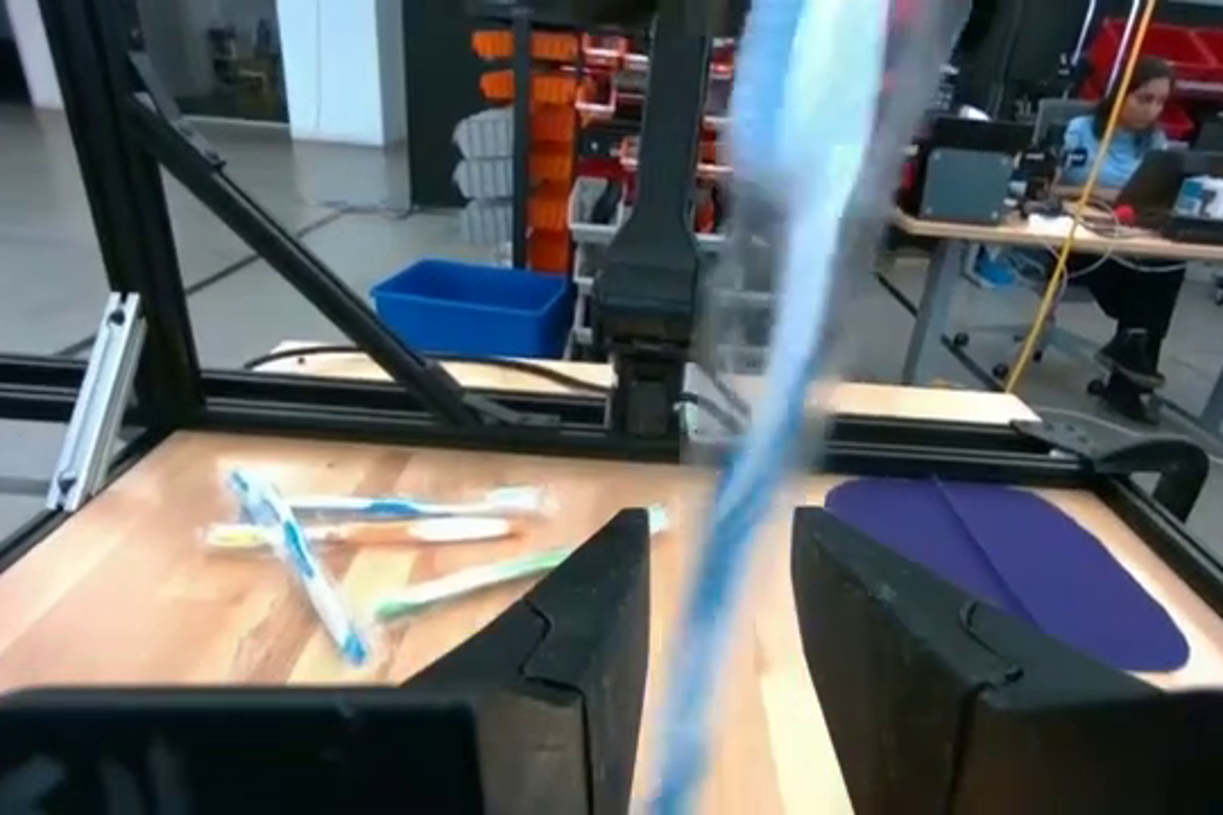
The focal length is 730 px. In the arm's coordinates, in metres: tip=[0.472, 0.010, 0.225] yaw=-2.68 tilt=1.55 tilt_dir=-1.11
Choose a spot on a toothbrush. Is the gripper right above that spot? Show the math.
Toothbrush: pixel (263, 505)
Spot straight below the gripper: below the picture
Error right in the picture ≈ -0.237 m
Error up in the picture ≈ 0.301 m
Picture right, in the arm's axes = (cos(yaw), sin(yaw)) = (cos(-2.68), sin(-2.68)) = (-0.895, -0.445)
Picture up, in the arm's axes = (-sin(yaw), cos(yaw)) = (0.445, -0.895)
Move = error right × picture right + error up × picture up = -0.237 × (-0.895, -0.445) + 0.301 × (0.445, -0.895) = (0.346, -0.164) m
Goal = tip + move = (0.472, 0.010) + (0.346, -0.164) = (0.818, -0.154) m
Length of the move = √(0.346² + (-0.164)²) = 0.383 m
Lined up (within 0.02 m)? 0.383 ≥ 0.02, so no
